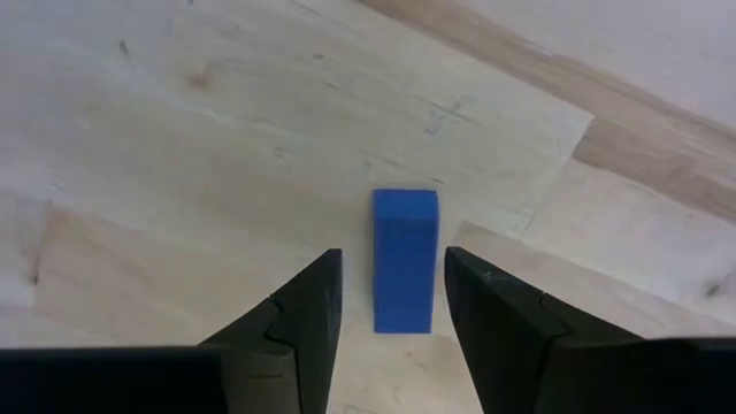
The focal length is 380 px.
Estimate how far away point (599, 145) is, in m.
0.113
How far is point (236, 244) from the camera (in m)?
0.124
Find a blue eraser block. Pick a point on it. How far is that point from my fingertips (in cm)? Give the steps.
Where the fingertips would meet: at (402, 270), depth ≈ 10.9 cm
Blue eraser block: at (405, 207), depth ≈ 11.4 cm
Ahead = object depth − fingertip depth = 11.4 − 10.9 = 0.5 cm
Right of the fingertips ≈ 0.1 cm
Down from the fingertips ≈ -1.8 cm
Straight-line distance = √(ahead² + right² + down²) = √(0.5² + 0.1² + (-1.8)²) = 1.9 cm
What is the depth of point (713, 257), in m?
0.126
